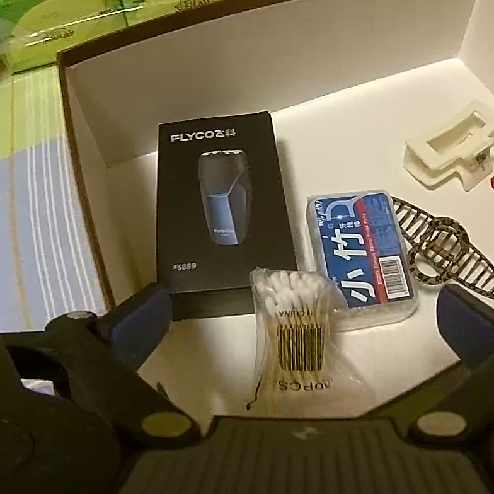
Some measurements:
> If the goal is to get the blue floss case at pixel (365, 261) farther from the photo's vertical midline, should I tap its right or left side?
left
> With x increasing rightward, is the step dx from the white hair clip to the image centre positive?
no
